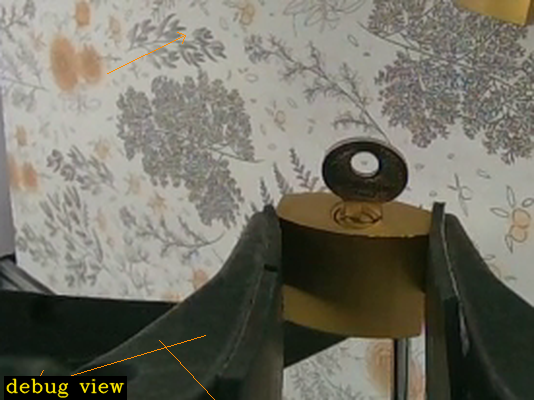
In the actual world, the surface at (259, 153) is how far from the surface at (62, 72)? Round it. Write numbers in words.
Twenty-three centimetres
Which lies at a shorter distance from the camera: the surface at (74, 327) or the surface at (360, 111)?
The surface at (74, 327)
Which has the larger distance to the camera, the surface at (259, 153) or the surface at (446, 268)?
The surface at (259, 153)
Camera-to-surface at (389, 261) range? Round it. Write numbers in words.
Fourteen centimetres
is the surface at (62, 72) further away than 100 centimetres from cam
Nope
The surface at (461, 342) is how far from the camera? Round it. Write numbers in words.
Nine centimetres
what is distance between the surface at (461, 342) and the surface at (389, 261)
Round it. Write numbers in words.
Five centimetres
